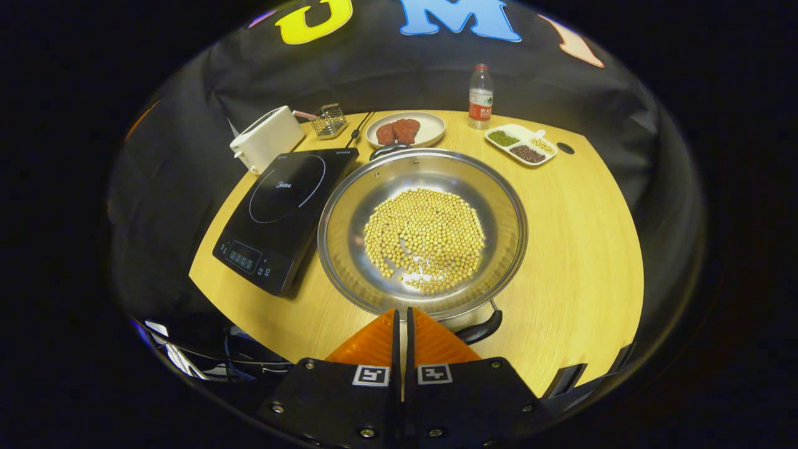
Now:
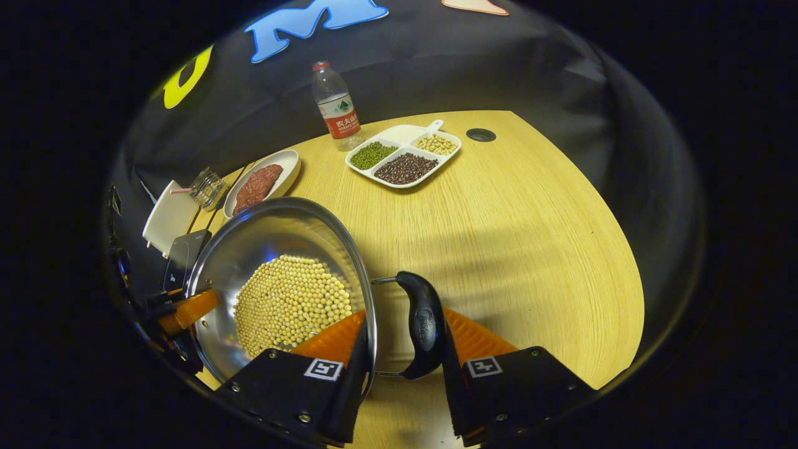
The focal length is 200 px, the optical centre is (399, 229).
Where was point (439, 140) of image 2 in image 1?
[543, 143]
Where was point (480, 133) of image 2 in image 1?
[565, 147]
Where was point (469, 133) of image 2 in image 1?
[558, 144]
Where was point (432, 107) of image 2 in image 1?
[535, 118]
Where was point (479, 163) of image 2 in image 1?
[565, 166]
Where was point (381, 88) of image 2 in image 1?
[506, 93]
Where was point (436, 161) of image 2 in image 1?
[544, 156]
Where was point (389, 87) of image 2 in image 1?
[512, 94]
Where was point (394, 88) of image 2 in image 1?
[515, 96]
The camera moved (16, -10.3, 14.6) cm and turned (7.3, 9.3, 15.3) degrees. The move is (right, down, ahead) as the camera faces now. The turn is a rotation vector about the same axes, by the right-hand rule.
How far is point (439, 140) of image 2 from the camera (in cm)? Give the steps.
Match in image 1: (543, 143)
Lens distortion: too large to triangulate
Depth ≈ 28.6 cm
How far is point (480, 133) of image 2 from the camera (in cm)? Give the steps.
Match in image 1: (565, 147)
Lens distortion: too large to triangulate
Depth ≈ 30.1 cm
